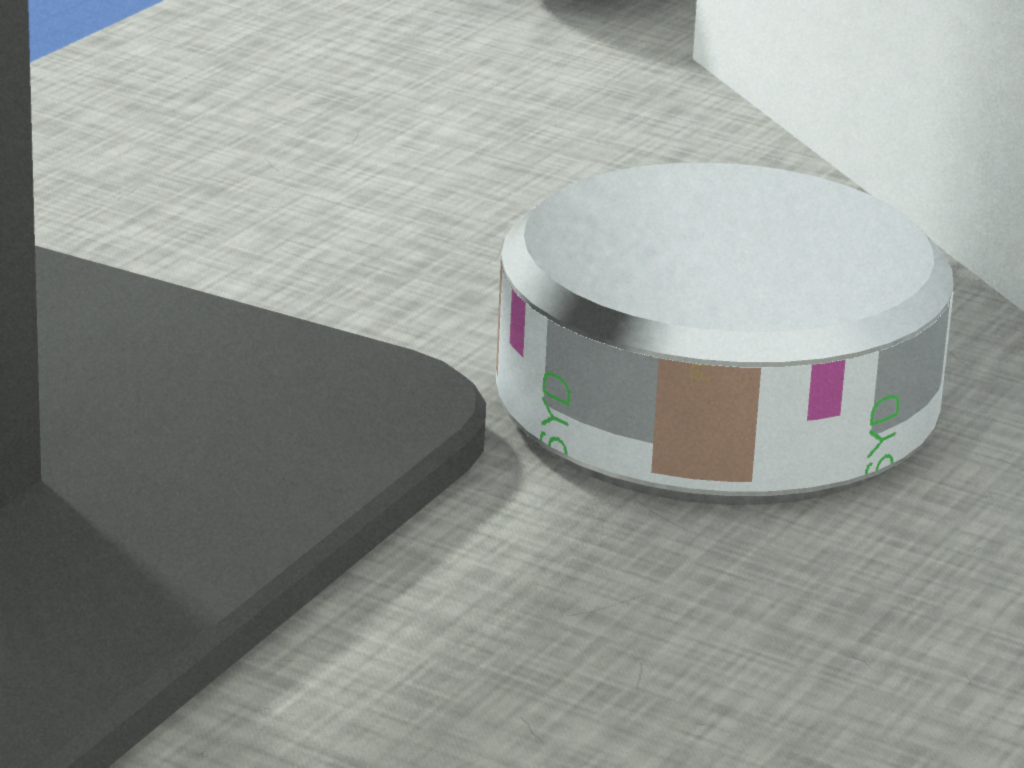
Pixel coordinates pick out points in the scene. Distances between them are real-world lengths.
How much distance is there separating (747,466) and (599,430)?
0.028 m

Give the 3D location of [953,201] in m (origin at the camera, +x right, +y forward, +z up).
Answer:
(0.093, 0.706, 0.039)

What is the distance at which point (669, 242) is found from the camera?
2.052 feet

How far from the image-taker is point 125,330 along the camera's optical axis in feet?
2.099

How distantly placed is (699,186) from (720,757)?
153mm

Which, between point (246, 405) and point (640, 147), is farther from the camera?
point (640, 147)

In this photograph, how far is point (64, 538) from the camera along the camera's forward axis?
0.567 metres

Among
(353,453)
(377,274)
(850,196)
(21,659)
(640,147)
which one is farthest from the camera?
(640,147)

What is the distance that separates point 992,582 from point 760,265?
7.5cm

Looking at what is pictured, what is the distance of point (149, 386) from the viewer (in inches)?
24.37

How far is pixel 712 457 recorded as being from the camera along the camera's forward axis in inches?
23.59

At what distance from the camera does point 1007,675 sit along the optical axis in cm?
55.8

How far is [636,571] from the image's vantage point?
58.5 centimetres

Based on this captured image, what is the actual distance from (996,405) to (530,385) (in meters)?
0.097

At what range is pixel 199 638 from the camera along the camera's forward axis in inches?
21.25

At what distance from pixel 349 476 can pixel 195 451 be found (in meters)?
0.029

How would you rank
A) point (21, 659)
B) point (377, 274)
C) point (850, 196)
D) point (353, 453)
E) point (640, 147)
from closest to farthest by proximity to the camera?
point (21, 659)
point (353, 453)
point (850, 196)
point (377, 274)
point (640, 147)

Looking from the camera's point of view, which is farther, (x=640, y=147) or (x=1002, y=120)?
(x=640, y=147)

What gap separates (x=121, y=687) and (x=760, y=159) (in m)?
0.275

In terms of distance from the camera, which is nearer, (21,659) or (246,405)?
(21,659)

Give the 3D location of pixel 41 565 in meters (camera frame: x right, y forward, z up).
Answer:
(-0.079, 0.559, -0.030)

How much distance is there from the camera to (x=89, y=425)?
604 millimetres

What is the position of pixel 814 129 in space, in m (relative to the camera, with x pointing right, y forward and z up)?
(0.069, 0.758, 0.058)
